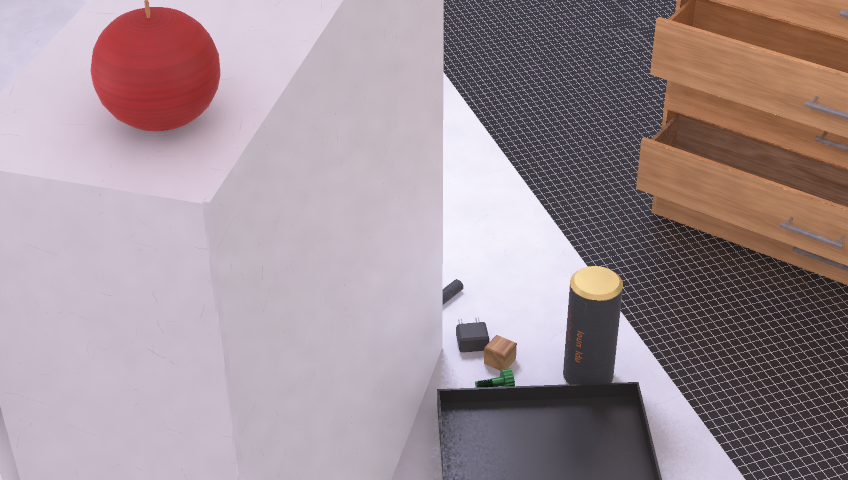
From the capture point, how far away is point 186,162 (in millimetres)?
801

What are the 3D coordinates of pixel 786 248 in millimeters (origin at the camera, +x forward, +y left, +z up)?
(3057, -799, -19)

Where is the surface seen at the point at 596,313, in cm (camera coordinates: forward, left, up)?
(138.3, -17.2, -7.3)

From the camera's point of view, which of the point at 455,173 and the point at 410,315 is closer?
the point at 410,315

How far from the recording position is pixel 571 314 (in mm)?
1405

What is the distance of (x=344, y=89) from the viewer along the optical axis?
3.253ft

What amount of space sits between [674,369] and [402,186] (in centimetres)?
172.3

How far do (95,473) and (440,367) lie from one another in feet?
1.953

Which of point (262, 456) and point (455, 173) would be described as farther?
point (455, 173)

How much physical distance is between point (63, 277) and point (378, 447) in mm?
510

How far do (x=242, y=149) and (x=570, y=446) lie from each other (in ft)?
2.242

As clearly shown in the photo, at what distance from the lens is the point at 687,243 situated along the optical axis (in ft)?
10.333

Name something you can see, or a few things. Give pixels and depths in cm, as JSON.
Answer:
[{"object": "can", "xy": [592, 325], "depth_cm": 139.3}, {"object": "bolt", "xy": [498, 381], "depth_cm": 144.7}]

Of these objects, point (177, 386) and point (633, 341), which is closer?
point (177, 386)

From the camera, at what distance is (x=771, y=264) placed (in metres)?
3.088

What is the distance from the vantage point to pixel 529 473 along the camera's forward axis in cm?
136.2

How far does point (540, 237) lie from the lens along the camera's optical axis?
166.5cm

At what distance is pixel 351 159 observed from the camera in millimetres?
1038
